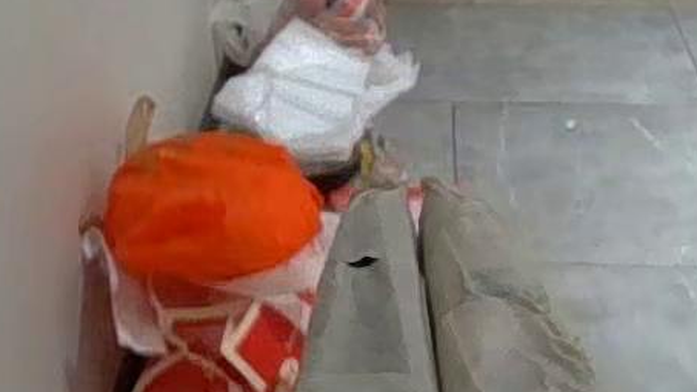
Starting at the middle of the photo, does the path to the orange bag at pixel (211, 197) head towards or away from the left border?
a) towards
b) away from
a
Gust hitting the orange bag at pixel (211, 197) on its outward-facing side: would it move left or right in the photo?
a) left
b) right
b
